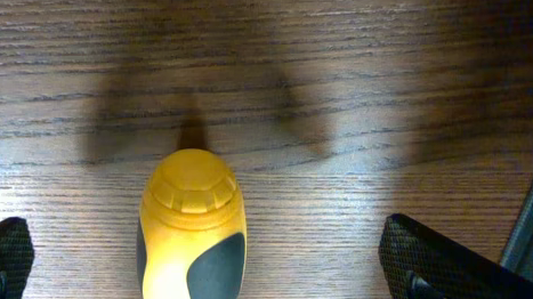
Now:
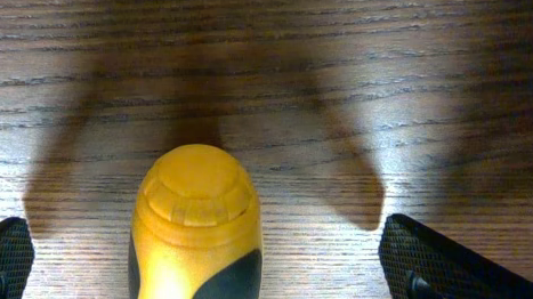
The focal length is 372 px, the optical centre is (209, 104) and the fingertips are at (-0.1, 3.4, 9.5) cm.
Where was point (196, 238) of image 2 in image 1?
[191, 222]
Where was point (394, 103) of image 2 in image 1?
[355, 114]
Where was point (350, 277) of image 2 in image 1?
[325, 263]
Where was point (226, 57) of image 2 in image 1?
[216, 78]
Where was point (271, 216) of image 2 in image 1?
[255, 209]
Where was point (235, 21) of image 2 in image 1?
[223, 49]
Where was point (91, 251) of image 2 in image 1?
[104, 240]
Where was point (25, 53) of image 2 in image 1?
[53, 74]
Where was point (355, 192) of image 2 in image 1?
[326, 188]
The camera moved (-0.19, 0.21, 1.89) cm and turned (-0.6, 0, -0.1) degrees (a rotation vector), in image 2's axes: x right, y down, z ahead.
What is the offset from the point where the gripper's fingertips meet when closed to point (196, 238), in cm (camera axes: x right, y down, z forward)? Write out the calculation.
Same point in image 1: (191, 222)
Lens distortion: small
Corrected for the turn = (191, 222) rotated by (0.6, 0, 0.1) degrees = (191, 218)
Disparity in y = 218 − 238 = -20 px
Pixels from centre = 218 − 104 = 114 px
Depth = (focal length × move down − pixels from centre × move ahead) / disparity = (372 × 0.21 − 114 × 1.89) / (-20) = (78.12 − 215.46) / (-20) = -137.34 / (-20) = 6.9 cm
Right of the camera = (x − centre x) × depth / focal length = (196 − 209) × 6.9 / 372 = -0.2 cm
Down from the camera = (y − centre y) × depth / focal length = (238 − 104) × 6.9 / 372 = 2.5 cm
Offset = (right, down, depth) − fingertips = (-0.2, 2.5, 6.9) − (-0.1, 3.4, 9.5) = (-0.1, -0.9, -2.6) cm
Is that point where the fingertips would close? no
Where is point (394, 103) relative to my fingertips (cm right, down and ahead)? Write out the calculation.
Same point in image 1: (355, 114)
Lens distortion: small
Corrected for the turn = (355, 114) rotated by (0.6, 0, 0.1) degrees = (355, 110)
Disparity in x = 355 − 394 = -39 px
Pixels from centre = 355 − 209 = 146 px
Depth = (focal length × move right − pixels from centre × move ahead) / disparity = (372 × (-0.19) − 146 × 1.89) / (-39) = (-70.68 − 275.94) / (-39) = -346.62 / (-39) = 8.9 cm
Right of the camera = (x − centre x) × depth / focal length = (394 − 209) × 8.9 / 372 = 4.4 cm
Down from the camera = (y − centre y) × depth / focal length = (103 − 104) × 8.9 / 372 = 0.0 cm
Offset = (right, down, depth) − fingertips = (4.4, 0.0, 8.9) − (-0.1, 3.4, 9.5) = (4.5, -3.4, -0.6) cm
Is that point where the fingertips would close? no
